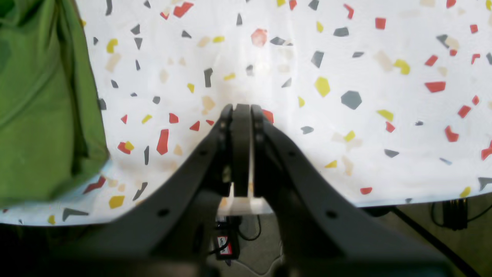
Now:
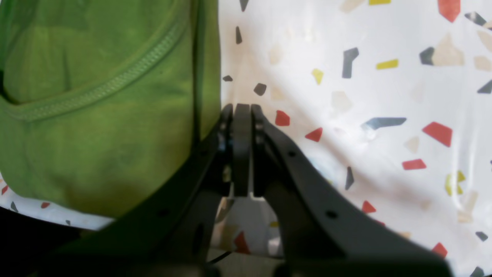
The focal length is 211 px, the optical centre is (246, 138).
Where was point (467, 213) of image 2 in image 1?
hidden
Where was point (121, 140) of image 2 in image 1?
[56, 147]
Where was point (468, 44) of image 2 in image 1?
[271, 61]
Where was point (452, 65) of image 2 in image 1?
[265, 74]
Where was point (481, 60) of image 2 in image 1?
[280, 69]
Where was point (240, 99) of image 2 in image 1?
[144, 108]
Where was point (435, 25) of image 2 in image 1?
[251, 51]
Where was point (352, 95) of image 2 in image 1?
[213, 98]
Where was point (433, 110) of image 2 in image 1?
[260, 101]
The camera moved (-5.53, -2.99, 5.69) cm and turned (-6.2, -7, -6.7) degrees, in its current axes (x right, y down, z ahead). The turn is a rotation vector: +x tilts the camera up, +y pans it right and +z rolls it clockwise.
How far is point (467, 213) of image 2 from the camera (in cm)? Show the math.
Match in image 1: hidden, so can't triangulate
Estimated depth ≈ 10.4 cm
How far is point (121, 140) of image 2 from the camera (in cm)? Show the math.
Match in image 1: (56, 147)
Lens distortion: small
With the camera's turn undone = (56, 147) rotated by (6.2, 7, 6.7) degrees = (99, 105)
Disparity in y = 105 - 140 = -35 px
Pixels from centre = 105 - 138 = -33 px
Depth = (focal length × move down - pixels from centre × move ahead) / disparity = (211 × (-2.99) - (-33) × 5.69) / (-35) = (-630.89 - (-187.77)) / (-35) = -443.12 / (-35) = 12.7 cm
